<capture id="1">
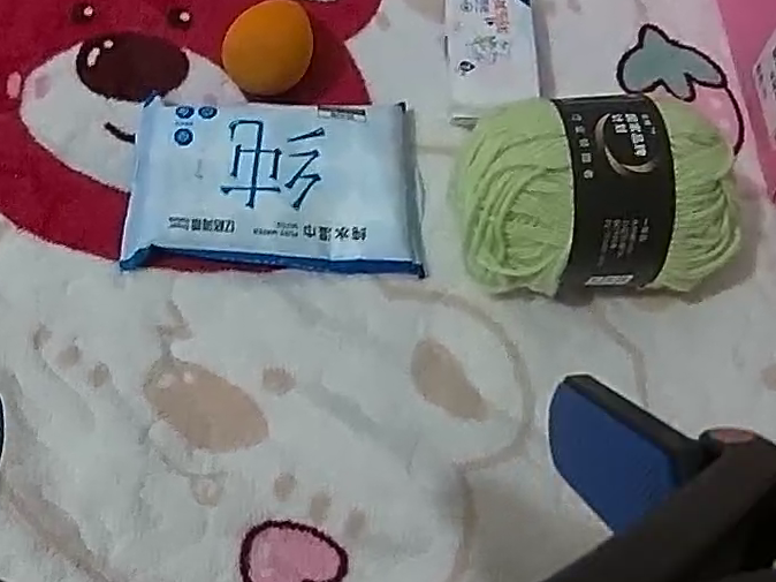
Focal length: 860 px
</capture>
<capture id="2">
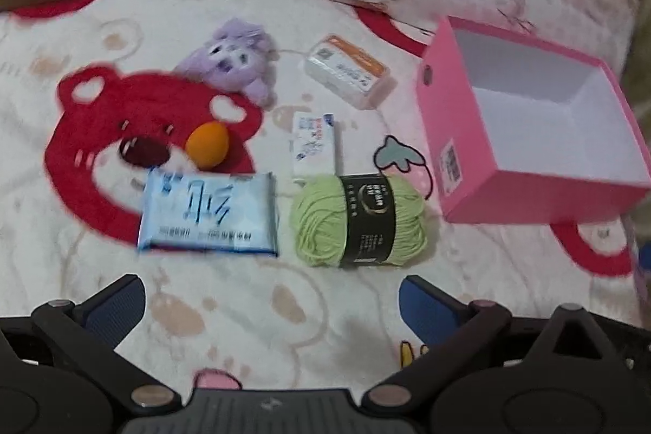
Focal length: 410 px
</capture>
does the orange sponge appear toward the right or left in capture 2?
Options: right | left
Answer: left
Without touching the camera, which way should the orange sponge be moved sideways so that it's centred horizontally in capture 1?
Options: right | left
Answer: right
